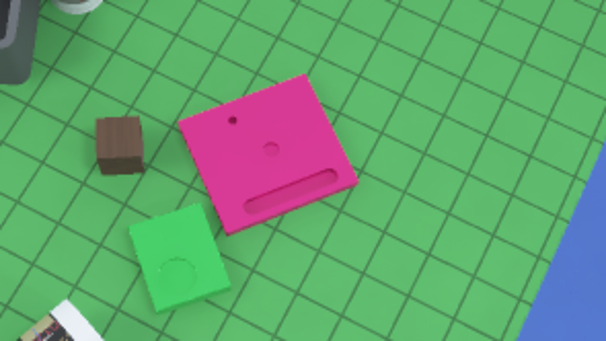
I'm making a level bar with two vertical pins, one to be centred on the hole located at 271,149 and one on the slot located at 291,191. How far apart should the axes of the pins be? 39 millimetres.
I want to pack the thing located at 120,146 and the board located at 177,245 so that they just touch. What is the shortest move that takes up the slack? 44 millimetres.
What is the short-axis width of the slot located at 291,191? 14 millimetres.
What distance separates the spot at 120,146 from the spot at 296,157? 142 millimetres.
